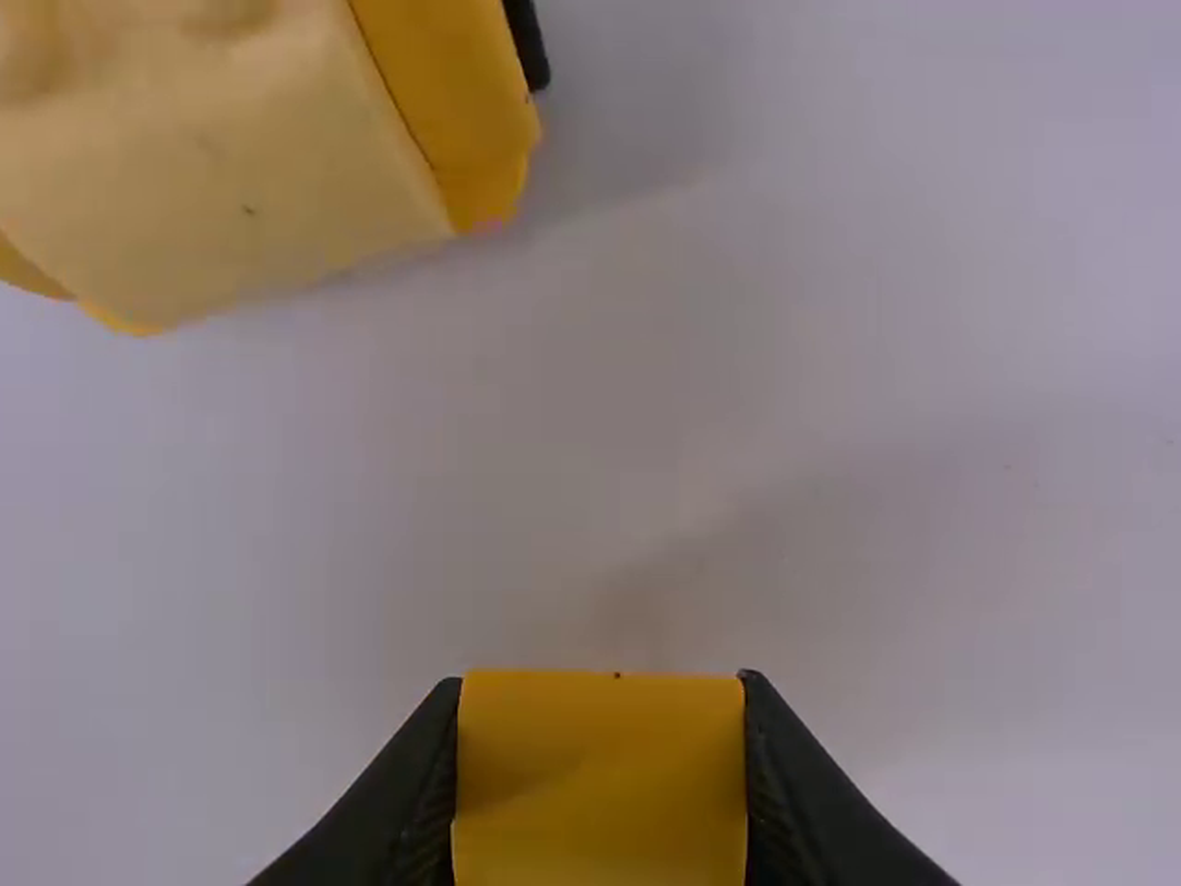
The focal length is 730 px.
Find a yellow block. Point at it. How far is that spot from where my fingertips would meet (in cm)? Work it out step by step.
Where the fingertips would meet: at (598, 717), depth ≈ 9.5 cm
Yellow block: at (604, 779), depth ≈ 8.2 cm
Forward = object depth - fingertip depth = 8.2 - 9.5 = -1.3 cm
Right of the fingertips ≈ 0.1 cm
Down from the fingertips ≈ 0.2 cm
Distance = sqrt(forward^2 + right^2 + down^2) = sqrt((-1.3)^2 + 0.1^2 + 0.2^2) = 1.3 cm
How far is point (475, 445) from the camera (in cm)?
10.5
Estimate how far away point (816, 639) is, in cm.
12.2
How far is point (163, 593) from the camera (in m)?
0.112
